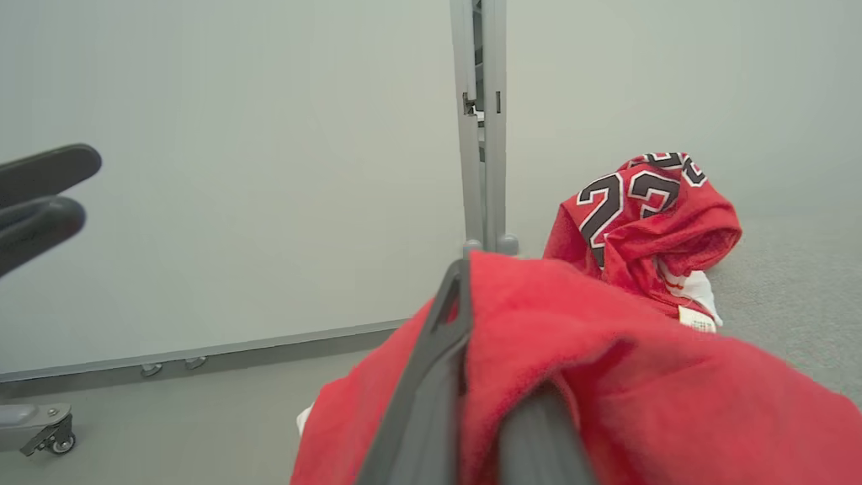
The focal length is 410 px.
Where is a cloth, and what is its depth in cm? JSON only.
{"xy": [648, 217], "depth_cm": 31.3}
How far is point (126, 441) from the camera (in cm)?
68.2
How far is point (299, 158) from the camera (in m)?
0.659
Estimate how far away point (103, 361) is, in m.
0.756
